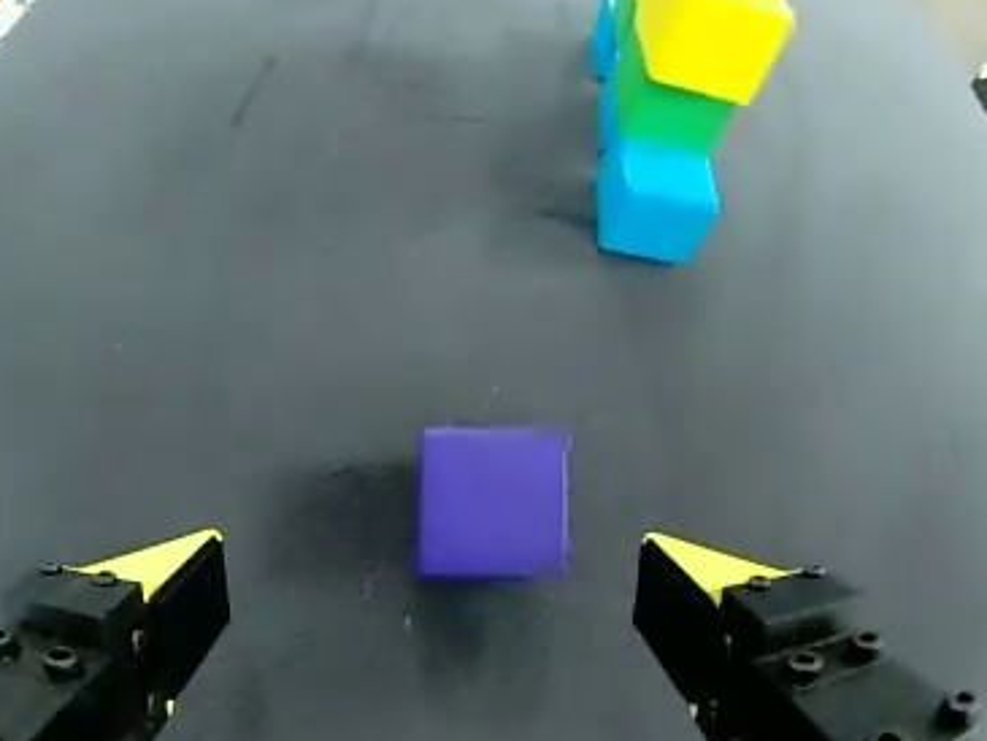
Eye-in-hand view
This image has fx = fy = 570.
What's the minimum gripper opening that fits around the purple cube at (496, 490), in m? roughly 0.030 metres
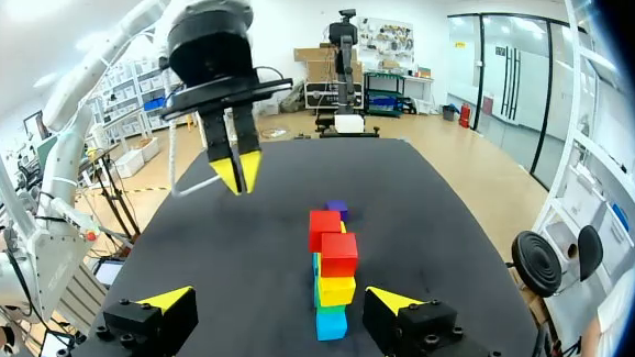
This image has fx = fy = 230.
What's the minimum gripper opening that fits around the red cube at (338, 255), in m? roughly 0.031 metres
